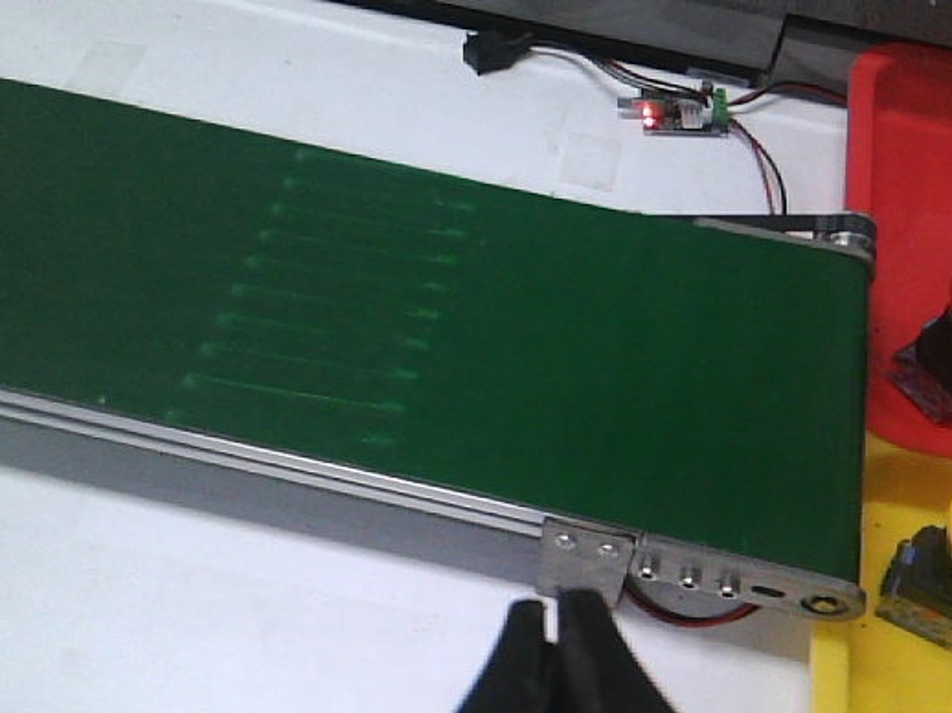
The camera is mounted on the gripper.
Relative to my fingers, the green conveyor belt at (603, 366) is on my right.
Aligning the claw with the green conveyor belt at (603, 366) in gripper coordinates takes 1.7 centimeters right and 3.2 centimeters down.
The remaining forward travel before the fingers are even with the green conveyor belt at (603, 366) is 23.5 centimeters.
